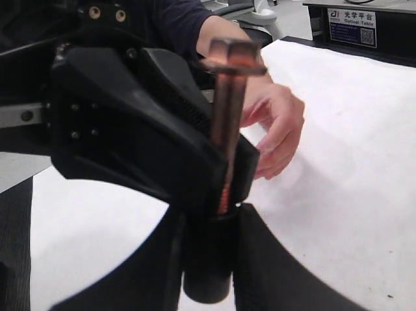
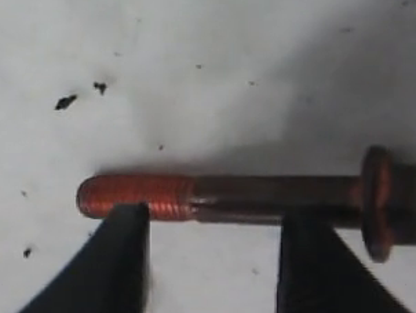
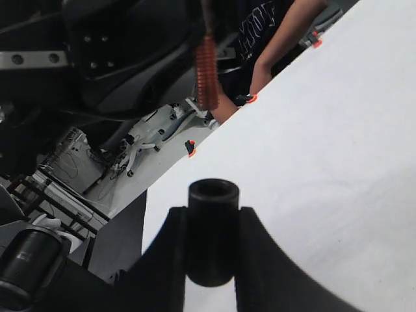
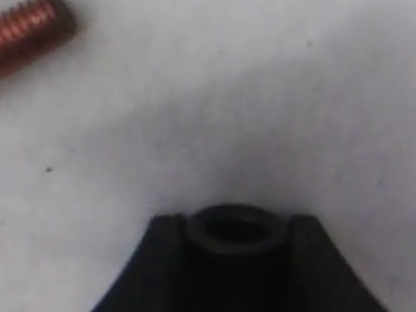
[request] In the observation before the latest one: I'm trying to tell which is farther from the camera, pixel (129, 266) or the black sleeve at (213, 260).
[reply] pixel (129, 266)
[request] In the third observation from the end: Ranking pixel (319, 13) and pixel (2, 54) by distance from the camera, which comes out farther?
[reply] pixel (2, 54)
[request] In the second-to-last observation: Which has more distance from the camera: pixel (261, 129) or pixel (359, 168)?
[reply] pixel (261, 129)
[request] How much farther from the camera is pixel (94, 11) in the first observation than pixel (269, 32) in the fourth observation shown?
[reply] 0.023 meters
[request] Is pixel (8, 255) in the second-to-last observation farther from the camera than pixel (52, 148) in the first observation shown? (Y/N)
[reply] Y
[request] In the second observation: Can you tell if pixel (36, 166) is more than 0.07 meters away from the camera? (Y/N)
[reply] Y
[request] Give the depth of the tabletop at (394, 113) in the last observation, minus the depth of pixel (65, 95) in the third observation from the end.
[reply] -0.027 meters
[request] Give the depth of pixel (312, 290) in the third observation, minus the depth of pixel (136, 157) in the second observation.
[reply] -0.079 meters
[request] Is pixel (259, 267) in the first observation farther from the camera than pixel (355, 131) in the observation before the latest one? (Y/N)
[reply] N
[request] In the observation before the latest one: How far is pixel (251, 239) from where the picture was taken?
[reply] 0.094 meters
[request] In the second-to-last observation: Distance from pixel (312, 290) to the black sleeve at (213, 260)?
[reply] 0.041 meters
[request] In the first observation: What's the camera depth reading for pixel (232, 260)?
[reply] 0.109 meters
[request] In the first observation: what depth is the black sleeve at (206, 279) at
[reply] 0.108 meters
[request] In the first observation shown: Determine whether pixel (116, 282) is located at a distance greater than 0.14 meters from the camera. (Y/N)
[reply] N
